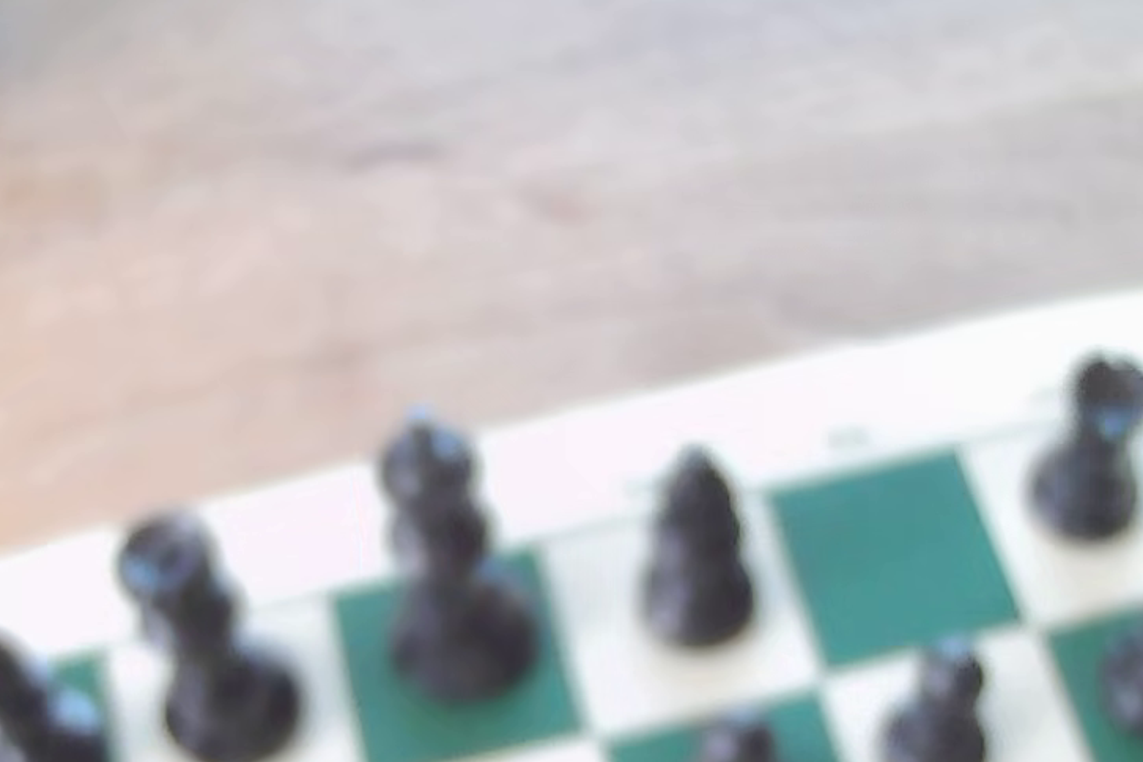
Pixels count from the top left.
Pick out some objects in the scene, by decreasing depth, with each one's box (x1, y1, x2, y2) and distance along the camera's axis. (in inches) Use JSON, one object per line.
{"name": "black chess piece", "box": [378, 412, 538, 704], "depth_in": 12.1}
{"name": "black chess piece", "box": [642, 447, 756, 649], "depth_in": 11.9}

